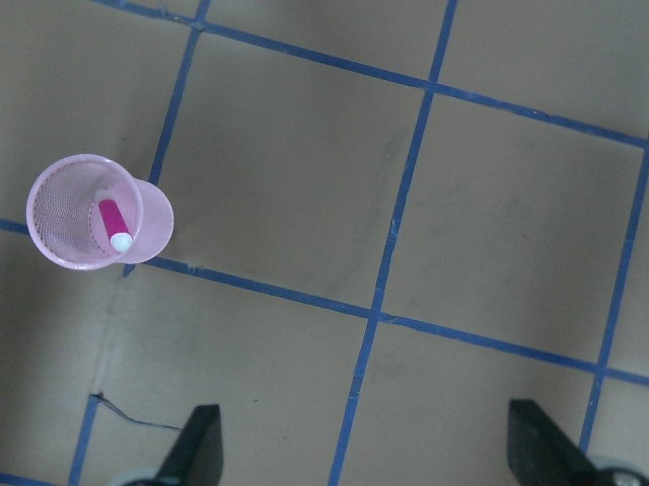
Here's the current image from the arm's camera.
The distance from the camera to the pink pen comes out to 35.4 cm.
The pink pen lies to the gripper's left.
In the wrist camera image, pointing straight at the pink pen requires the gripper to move up.
